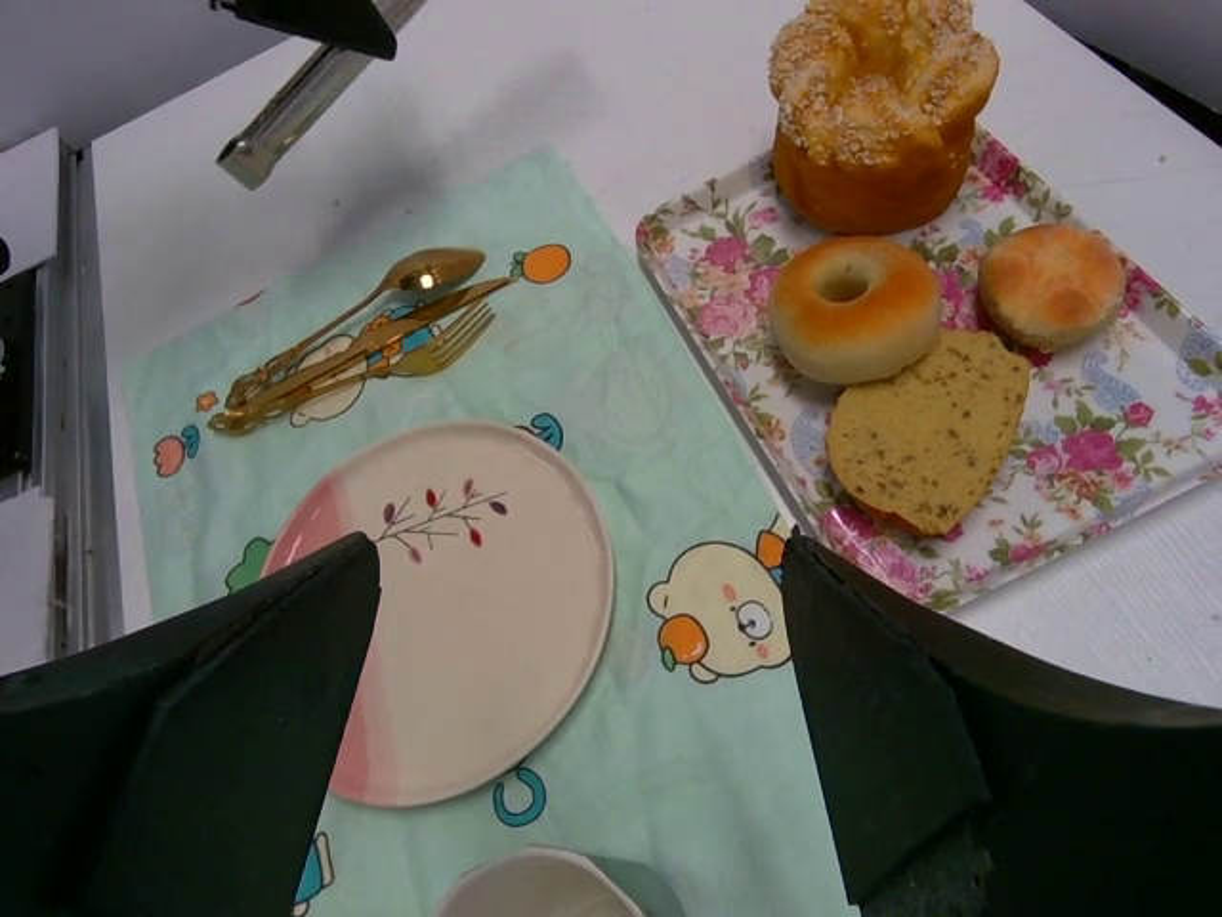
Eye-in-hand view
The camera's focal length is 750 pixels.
[request] More than 3 centimeters wide: is that true of the small round bun at pixel [1051, 283]?
(A) No (B) Yes
[reply] (B) Yes
[request] For my depth test, please say which of the flat seeded slice at pixel [930, 436] and the pale green cartoon placemat at pixel [632, 440] is the farther object.
(A) the pale green cartoon placemat (B) the flat seeded slice
[reply] (A) the pale green cartoon placemat
[request] i wonder if the flat seeded slice at pixel [930, 436] is wider than 3 centimeters
(A) Yes (B) No
[reply] (A) Yes
[request] From this vantage point, how far off is the tall sugar-topped brioche at pixel [883, 107]?
(A) 37 centimeters (B) 15 centimeters (C) 24 centimeters (D) 58 centimeters
[reply] (A) 37 centimeters
[request] Compare the floral tray at pixel [1127, 449] with the tabletop at pixel [573, 77]: which one is closer to the camera?
(A) the tabletop (B) the floral tray
[reply] (B) the floral tray
